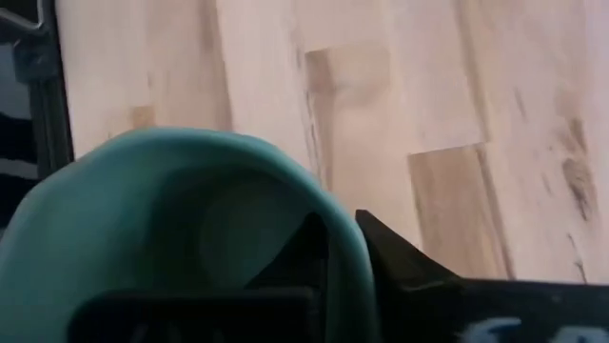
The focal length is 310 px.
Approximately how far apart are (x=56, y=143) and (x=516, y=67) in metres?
0.26

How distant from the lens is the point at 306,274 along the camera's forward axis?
63mm

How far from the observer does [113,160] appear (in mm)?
72

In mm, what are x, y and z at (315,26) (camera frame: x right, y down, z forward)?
(3, -79, 167)

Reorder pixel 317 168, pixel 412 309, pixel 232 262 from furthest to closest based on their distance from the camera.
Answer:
pixel 317 168 > pixel 232 262 > pixel 412 309

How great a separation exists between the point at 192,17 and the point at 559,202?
0.22 metres

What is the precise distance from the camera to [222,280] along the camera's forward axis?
0.468ft

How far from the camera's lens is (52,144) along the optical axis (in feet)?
0.58

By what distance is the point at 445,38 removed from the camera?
0.16 meters

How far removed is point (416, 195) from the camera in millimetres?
160

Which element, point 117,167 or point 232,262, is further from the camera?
point 232,262

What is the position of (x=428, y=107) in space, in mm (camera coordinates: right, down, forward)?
(62, -34, 161)

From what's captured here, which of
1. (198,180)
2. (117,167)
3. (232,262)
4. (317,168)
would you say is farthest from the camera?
(317,168)

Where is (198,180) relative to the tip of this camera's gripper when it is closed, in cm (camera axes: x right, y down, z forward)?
(-5.1, -1.5, 0.2)

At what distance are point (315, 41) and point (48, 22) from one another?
0.15 metres

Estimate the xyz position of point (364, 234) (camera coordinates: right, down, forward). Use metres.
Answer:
(0.015, 0.017, 0.084)

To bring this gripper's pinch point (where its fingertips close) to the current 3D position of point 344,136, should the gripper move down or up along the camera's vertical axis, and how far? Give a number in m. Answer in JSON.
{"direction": "up", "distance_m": 0.037}

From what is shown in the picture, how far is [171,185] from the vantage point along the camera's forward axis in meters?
0.10

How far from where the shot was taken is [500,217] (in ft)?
0.51

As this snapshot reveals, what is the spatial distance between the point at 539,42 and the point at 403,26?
2.73 inches

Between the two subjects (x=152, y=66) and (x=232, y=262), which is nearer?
(x=232, y=262)

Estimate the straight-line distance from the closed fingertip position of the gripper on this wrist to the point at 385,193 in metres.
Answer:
0.06

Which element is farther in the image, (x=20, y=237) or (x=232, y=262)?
(x=232, y=262)

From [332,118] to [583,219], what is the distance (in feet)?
0.45

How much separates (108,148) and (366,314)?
7.1cm

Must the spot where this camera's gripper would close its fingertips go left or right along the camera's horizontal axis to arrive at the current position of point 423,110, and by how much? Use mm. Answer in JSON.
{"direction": "right", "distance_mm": 49}

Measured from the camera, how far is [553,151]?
156 millimetres
